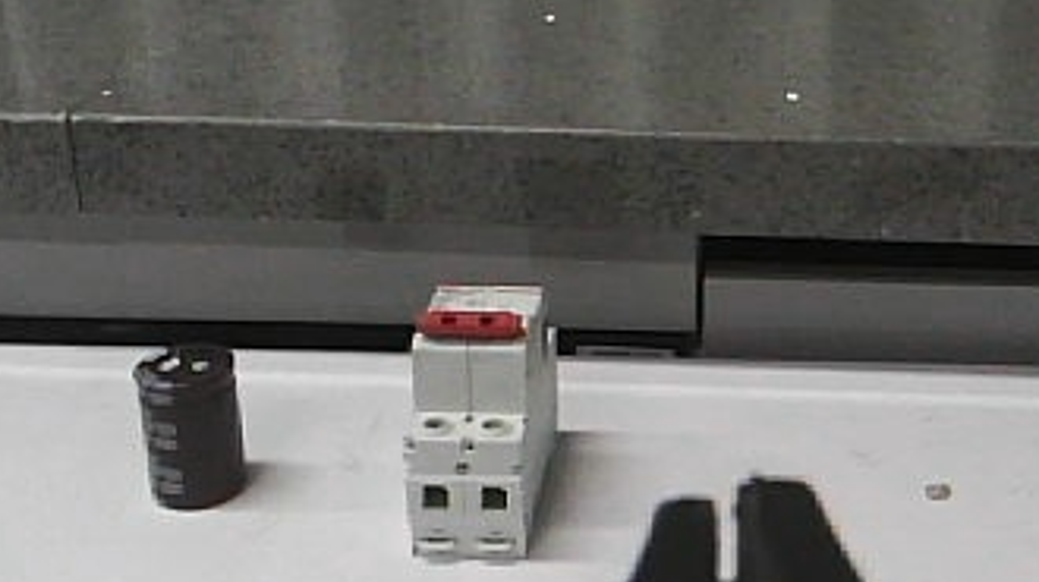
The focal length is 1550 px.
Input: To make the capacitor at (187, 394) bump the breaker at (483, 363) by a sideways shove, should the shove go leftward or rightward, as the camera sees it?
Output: Rightward.
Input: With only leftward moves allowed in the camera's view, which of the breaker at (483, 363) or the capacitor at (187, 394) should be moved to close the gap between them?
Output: The breaker.
